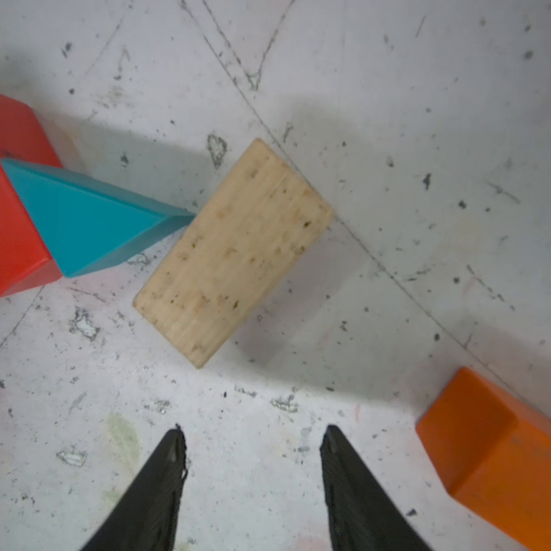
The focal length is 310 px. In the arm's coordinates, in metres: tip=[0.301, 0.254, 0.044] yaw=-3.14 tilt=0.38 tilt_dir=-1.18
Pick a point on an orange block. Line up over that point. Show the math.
Orange block: pixel (518, 469)
Going straight down, the gripper lands at: (262, 396)
Offset right in the picture ≈ 0.074 m
Offset up in the picture ≈ 0.002 m
Picture right, in the arm's axes = (cos(yaw), sin(yaw)) = (cos(-3.14), sin(-3.14)) = (-1.000, -0.002)
Picture up, in the arm's axes = (-sin(yaw), cos(yaw)) = (0.002, -1.000)
Move = offset right * picture right + offset up * picture up = 0.074 * (-1.000, -0.002) + 0.002 * (0.002, -1.000) = (-0.074, -0.002) m
Target = tip + move = (0.301, 0.254) + (-0.074, -0.002) = (0.227, 0.252) m
Length of the move = sqrt((-0.074)^2 + (-0.002)^2) = 0.074 m
Lined up to begin with (within 0.02 m)? 0.074 >= 0.02, so no
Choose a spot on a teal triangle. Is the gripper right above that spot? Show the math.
Teal triangle: pixel (95, 222)
Going straight down, the gripper lands at: (262, 396)
Offset right in the picture ≈ -0.048 m
Offset up in the picture ≈ 0.064 m
Picture right, in the arm's axes = (cos(yaw), sin(yaw)) = (cos(-3.14), sin(-3.14)) = (-1.000, -0.002)
Picture up, in the arm's axes = (-sin(yaw), cos(yaw)) = (0.002, -1.000)
Move = offset right * picture right + offset up * picture up = -0.048 * (-1.000, -0.002) + 0.064 * (0.002, -1.000) = (0.048, -0.064) m
Target = tip + move = (0.301, 0.254) + (0.048, -0.064) = (0.349, 0.190) m
Length of the move = sqrt(0.048^2 + (-0.064)^2) = 0.080 m
Lined up (within 0.02 m)? 0.080 >= 0.02, so no
